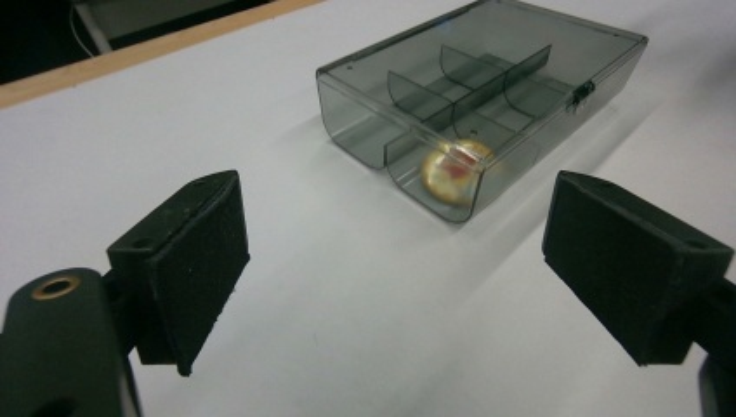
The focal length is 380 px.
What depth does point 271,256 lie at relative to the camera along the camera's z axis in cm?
19.5

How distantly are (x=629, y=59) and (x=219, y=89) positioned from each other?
29.9 cm

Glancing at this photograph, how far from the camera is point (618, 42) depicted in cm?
25.4

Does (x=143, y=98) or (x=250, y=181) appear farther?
(x=143, y=98)

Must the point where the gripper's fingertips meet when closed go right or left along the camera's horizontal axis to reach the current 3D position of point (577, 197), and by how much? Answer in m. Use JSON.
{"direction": "right", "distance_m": 0.039}

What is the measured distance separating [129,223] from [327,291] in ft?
0.413

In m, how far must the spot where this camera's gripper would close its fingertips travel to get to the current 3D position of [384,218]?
0.099

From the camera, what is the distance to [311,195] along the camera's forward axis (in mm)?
224

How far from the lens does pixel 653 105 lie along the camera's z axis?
27.7 cm

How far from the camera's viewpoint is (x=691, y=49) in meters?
0.333

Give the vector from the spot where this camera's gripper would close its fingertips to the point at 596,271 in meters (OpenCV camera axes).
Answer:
(0.041, 0.012, -0.028)

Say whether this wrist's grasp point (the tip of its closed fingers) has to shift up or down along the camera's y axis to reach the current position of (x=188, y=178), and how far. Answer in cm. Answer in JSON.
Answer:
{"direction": "up", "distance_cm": 2.1}

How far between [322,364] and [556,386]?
9.4 cm

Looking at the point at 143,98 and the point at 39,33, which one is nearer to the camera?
the point at 143,98

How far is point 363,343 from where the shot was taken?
0.532ft

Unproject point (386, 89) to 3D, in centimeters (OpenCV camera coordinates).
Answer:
(1.3, -8.8, 27.7)

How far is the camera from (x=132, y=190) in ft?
0.763

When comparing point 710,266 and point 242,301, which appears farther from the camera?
point 242,301

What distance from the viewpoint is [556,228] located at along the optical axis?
0.095 meters

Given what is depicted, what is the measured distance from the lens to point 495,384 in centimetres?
14.9

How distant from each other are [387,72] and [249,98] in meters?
0.114

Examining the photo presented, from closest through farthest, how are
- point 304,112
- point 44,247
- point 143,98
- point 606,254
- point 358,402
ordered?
point 606,254, point 358,402, point 44,247, point 304,112, point 143,98

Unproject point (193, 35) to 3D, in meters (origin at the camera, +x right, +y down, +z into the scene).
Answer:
(-0.203, -0.201, 0.435)

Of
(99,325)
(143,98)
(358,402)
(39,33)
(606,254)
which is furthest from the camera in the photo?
(39,33)

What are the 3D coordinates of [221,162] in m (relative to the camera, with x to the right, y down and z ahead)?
(-0.097, -0.031, 0.248)

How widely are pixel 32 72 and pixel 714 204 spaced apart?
1.870 metres

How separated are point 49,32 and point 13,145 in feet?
4.860
